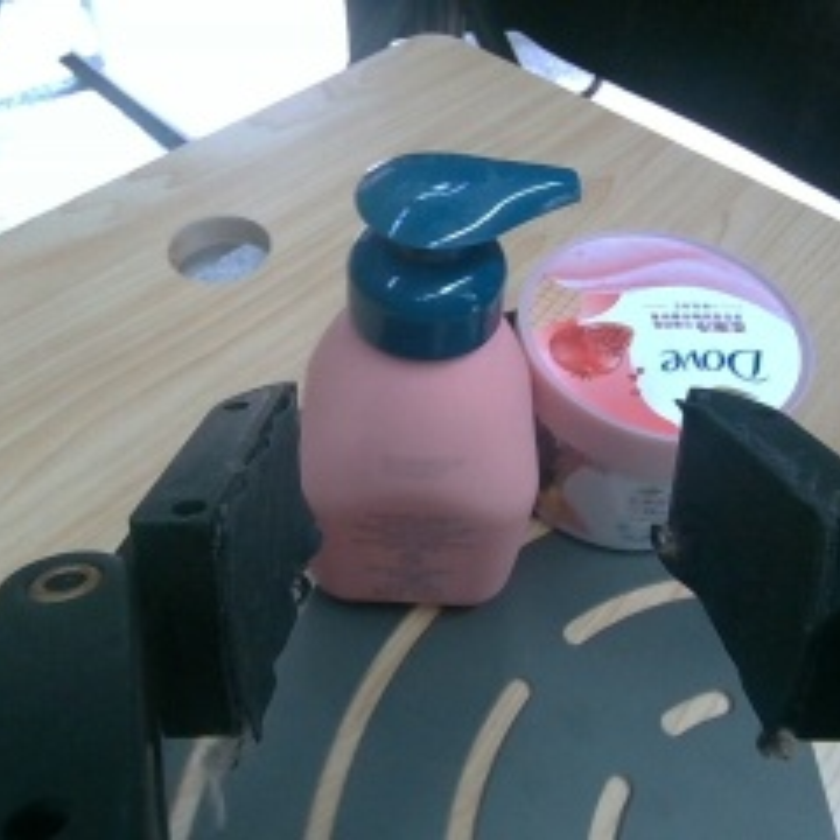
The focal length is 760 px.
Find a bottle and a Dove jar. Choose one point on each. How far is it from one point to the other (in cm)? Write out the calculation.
Bottle: at (418, 404), depth ≈ 18.6 cm
Dove jar: at (652, 320), depth ≈ 25.0 cm
Gap in the image plane ≈ 8.2 cm
Depth gap = 25.0 - 18.6 = 6.4 cm
Total distance = sqrt(gap in the image plane^2 + depth gap^2) = sqrt(8.2^2 + 6.4^2) = 10.4 cm
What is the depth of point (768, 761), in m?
0.233
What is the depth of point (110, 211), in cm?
38.8
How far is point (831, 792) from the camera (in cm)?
23.0
